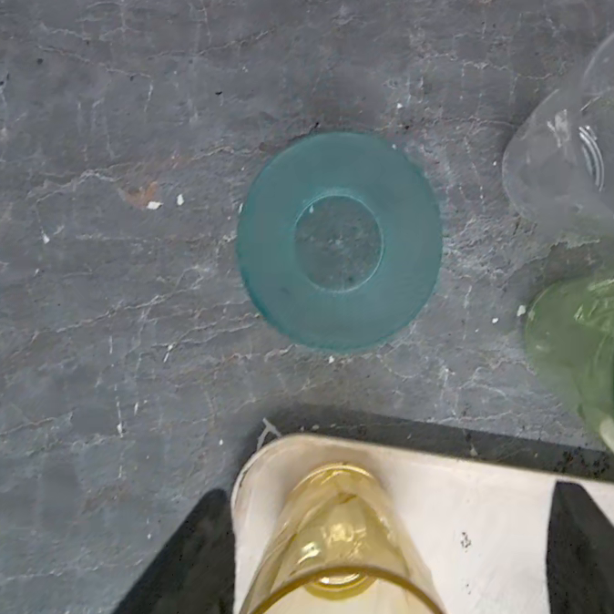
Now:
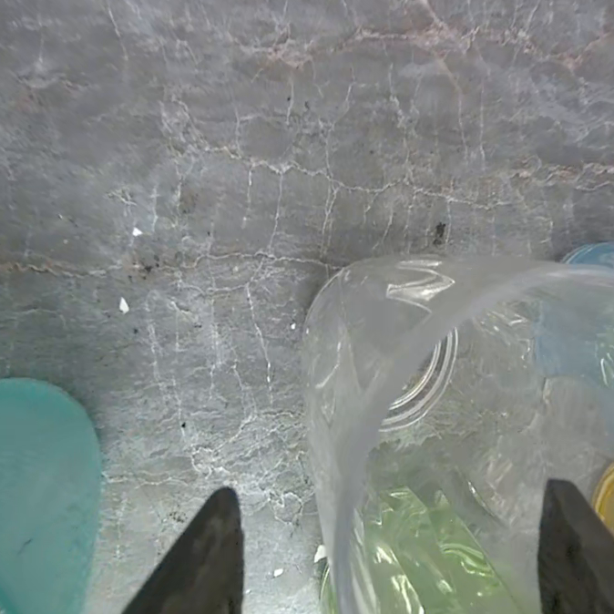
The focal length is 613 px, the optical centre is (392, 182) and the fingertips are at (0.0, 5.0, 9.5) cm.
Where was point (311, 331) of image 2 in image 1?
[504, 166]
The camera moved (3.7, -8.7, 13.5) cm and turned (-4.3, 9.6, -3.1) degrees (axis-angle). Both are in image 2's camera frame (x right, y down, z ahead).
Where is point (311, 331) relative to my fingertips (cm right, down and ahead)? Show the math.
Match in image 1: (504, 166)
Lens distortion: small
With the camera's turn undone = (504, 166) rotated by (4.3, -9.6, 3.1) degrees = (402, 124)
Disparity in y = 124 - 331 = -207 px
Pixels from centre = 124 - 182 = -58 px
Depth = (focal length * move down - pixels from centre * move ahead) / disparity = (613 * (-8.7) - (-58) * 13.5) / (-207) = (-5333.1 - (-783)) / (-207) = -4550.1 / (-207) = 22.0 cm
Right of the camera ≈ -2.9 cm
Down from the camera ≈ 5.0 cm
Offset = (right, down, depth) - fingertips = (-2.9, 5.0, 22.0) - (0.0, 5.0, 9.5) = (-2.9, 0.0, 12.5) cm
If I closed now, would that point be between the fingertips? no
